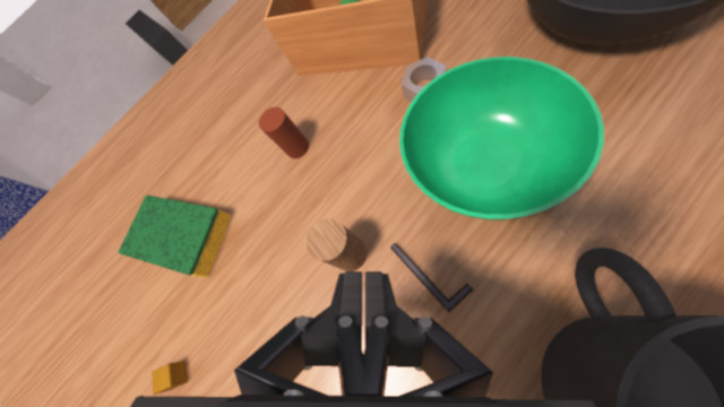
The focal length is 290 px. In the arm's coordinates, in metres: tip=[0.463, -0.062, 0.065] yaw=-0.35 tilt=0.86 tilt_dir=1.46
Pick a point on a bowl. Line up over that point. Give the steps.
Bowl: pixel (501, 138)
Going straight down, the gripper lands at: (403, 299)
Offset right in the image ≈ 0.092 m
Offset up in the image ≈ 0.132 m
Image right, in the arm's axes = (cos(yaw), sin(yaw)) = (cos(-0.35), sin(-0.35)) = (0.939, -0.343)
Image up, in the arm's axes = (-sin(yaw), cos(yaw)) = (0.343, 0.939)
Move = offset right · image right + offset up · image up = 0.092 · (0.939, -0.343) + 0.132 · (0.343, 0.939) = (0.132, 0.092) m
Goal = tip + move = (0.463, -0.062) + (0.132, 0.092) = (0.595, 0.030) m
Length of the move = √(0.132² + 0.092²) = 0.161 m
Lined up before the move (within 0.02 m)? 0.161 ≥ 0.02, so no
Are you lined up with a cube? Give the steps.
Cube: pixel (169, 377)
Going straight down, the gripper lands at: (403, 299)
Offset right in the image ≈ -0.199 m
Offset up in the image ≈ -0.060 m
Image right, in the arm's axes = (cos(yaw), sin(yaw)) = (cos(-0.35), sin(-0.35)) = (0.939, -0.343)
Image up, in the arm's axes = (-sin(yaw), cos(yaw)) = (0.343, 0.939)
Move = offset right · image right + offset up · image up = -0.199 · (0.939, -0.343) + (-0.060) · (0.343, 0.939) = (-0.207, 0.012) m
Goal = tip + move = (0.463, -0.062) + (-0.207, 0.012) = (0.256, -0.050) m
Length of the move = √((-0.207)² + 0.012²) = 0.207 m
Lined up (within 0.02 m)? 0.207 ≥ 0.02, so no
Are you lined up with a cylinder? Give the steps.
Cylinder: pixel (336, 245)
Going straight down, the gripper lands at: (403, 299)
Offset right in the image ≈ -0.037 m
Offset up in the image ≈ 0.034 m
Image right, in the arm's axes = (cos(yaw), sin(yaw)) = (cos(-0.35), sin(-0.35)) = (0.939, -0.343)
Image up, in the arm's axes = (-sin(yaw), cos(yaw)) = (0.343, 0.939)
Move = offset right · image right + offset up · image up = -0.037 · (0.939, -0.343) + 0.034 · (0.343, 0.939) = (-0.023, 0.045) m
Goal = tip + move = (0.463, -0.062) + (-0.023, 0.045) = (0.440, -0.017) m
Length of the move = √((-0.023)² + 0.045²) = 0.051 m
Lined up (within 0.02 m)? 0.051 ≥ 0.02, so no
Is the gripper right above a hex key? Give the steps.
Hex key: pixel (430, 285)
Going straight down, the gripper lands at: (403, 299)
Offset right in the image ≈ 0.023 m
Offset up in the image ≈ 0.010 m
Image right, in the arm's axes = (cos(yaw), sin(yaw)) = (cos(-0.35), sin(-0.35)) = (0.939, -0.343)
Image up, in the arm's axes = (-sin(yaw), cos(yaw)) = (0.343, 0.939)
Move = offset right · image right + offset up · image up = 0.023 · (0.939, -0.343) + 0.010 · (0.343, 0.939) = (0.025, 0.002) m
Goal = tip + move = (0.463, -0.062) + (0.025, 0.002) = (0.488, -0.060) m
Length of the move = √(0.025² + 0.002²) = 0.025 m
Lined up (within 0.02 m)? 0.025 ≥ 0.02, so no
